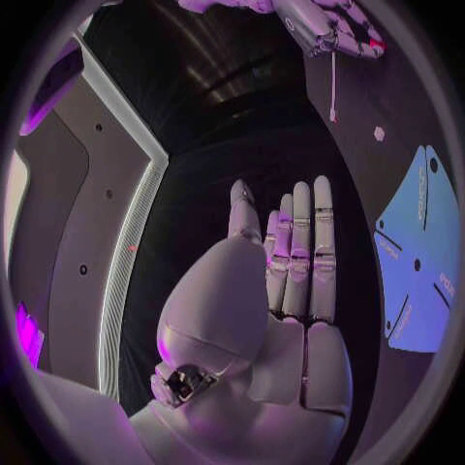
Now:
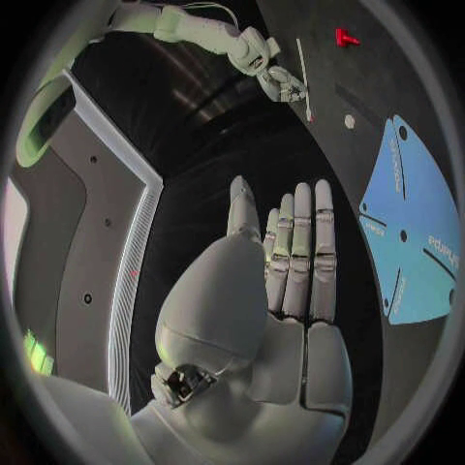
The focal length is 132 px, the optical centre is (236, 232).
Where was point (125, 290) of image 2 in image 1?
[122, 263]
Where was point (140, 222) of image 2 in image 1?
[142, 197]
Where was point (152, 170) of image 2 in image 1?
[159, 145]
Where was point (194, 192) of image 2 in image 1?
[200, 173]
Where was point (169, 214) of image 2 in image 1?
[172, 192]
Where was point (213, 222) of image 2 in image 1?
[218, 207]
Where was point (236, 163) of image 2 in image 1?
[248, 149]
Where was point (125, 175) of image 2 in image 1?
[130, 147]
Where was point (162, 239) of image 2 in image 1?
[163, 217]
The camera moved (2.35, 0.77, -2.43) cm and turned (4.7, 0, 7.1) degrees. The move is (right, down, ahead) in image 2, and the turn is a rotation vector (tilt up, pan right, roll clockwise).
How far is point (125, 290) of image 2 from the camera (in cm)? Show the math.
In image 1: (122, 263)
Lens distortion: too large to triangulate
Depth by eye ≈ 94.3 cm
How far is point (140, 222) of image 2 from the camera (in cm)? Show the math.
In image 1: (142, 197)
Lens distortion: too large to triangulate
Depth by eye ≈ 115.0 cm
